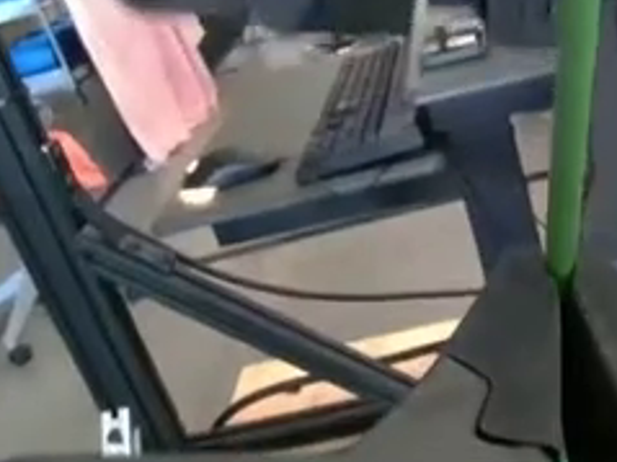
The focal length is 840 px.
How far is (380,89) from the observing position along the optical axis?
1108mm

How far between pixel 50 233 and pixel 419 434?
517 mm

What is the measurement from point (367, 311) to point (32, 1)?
184.63 inches

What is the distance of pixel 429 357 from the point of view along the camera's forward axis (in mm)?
708

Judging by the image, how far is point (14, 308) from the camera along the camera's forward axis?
313.3 centimetres

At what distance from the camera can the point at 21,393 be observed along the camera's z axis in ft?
8.967

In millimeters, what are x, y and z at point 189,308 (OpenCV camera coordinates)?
(-72, 48, 568)

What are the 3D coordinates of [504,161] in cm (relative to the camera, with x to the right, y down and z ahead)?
(22.3, -7.8, 92.6)

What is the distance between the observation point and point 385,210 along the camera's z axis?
3.188ft

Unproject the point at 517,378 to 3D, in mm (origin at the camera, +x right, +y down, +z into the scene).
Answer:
(18, 12, 70)

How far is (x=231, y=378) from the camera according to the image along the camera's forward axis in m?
0.828

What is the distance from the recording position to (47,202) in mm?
545

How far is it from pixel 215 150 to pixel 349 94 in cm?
19.5

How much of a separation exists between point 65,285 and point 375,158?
46.8 centimetres

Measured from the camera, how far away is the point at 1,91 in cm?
52.3

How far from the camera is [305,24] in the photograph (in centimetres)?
16.0
